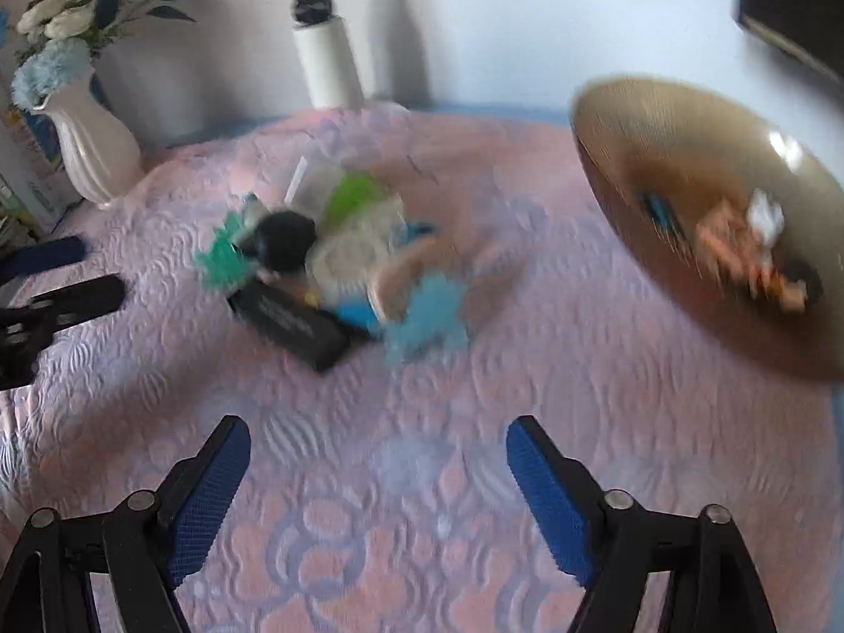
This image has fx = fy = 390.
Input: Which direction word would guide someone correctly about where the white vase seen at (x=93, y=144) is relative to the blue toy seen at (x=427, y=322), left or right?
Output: Left
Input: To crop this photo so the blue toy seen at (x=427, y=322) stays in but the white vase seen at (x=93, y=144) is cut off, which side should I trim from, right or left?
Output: Left
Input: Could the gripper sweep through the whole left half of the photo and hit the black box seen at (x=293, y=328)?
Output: Yes
